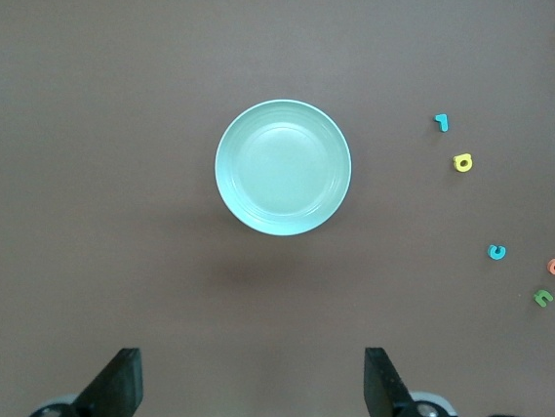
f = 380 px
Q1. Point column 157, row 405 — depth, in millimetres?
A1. 657 mm

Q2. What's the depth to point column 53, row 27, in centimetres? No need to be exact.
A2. 53 cm

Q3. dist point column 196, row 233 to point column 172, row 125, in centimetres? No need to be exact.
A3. 17 cm

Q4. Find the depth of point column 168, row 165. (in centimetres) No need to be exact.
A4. 57 cm

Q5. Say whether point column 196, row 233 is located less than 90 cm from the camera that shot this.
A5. yes

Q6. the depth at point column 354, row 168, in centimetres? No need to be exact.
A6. 57 cm

